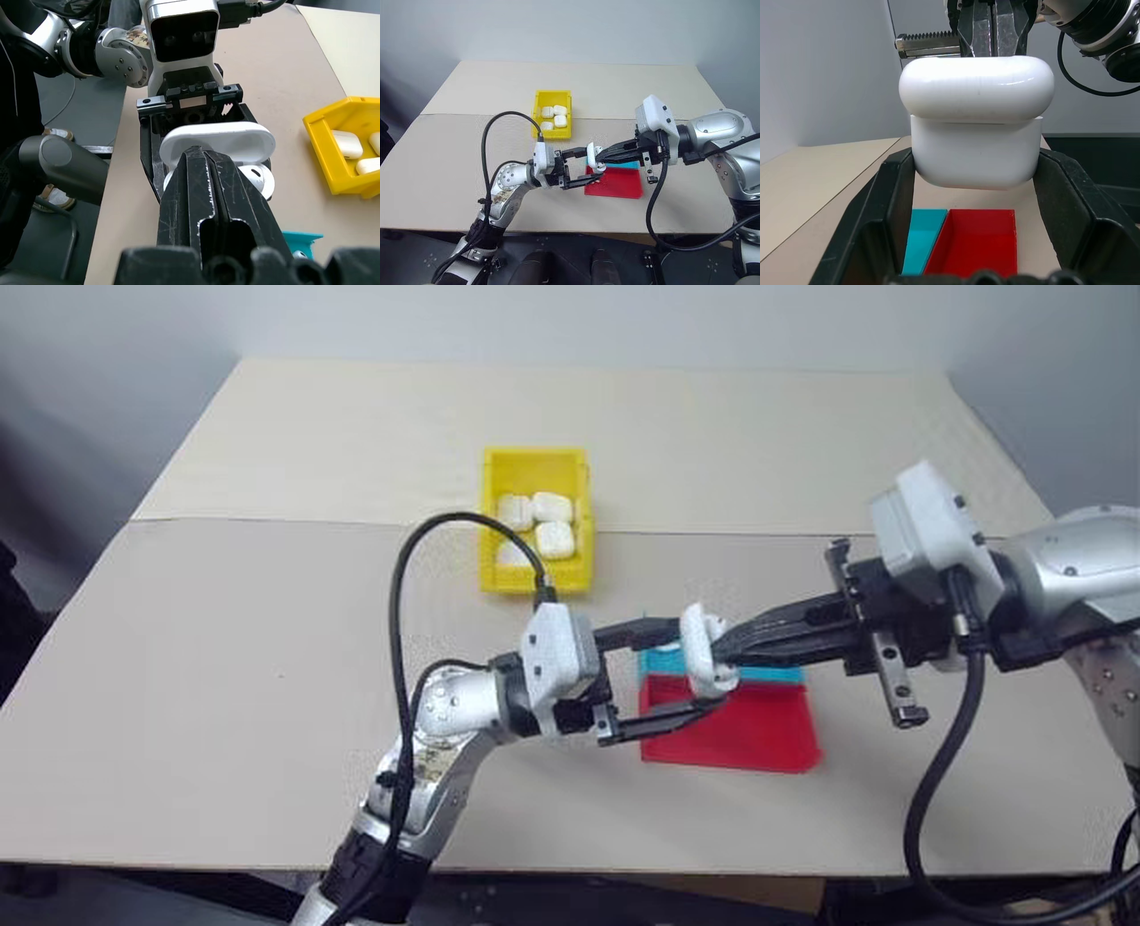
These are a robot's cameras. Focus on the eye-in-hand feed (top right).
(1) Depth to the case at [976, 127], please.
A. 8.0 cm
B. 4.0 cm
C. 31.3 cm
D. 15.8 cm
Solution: A
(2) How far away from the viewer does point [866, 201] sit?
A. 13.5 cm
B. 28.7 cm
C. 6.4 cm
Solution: C
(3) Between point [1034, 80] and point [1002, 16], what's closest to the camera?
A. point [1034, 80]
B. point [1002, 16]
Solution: A
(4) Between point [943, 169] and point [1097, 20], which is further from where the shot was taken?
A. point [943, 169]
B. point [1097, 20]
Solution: B
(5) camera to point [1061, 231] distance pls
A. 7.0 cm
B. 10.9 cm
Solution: A
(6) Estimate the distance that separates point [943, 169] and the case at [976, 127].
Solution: 1.9 cm
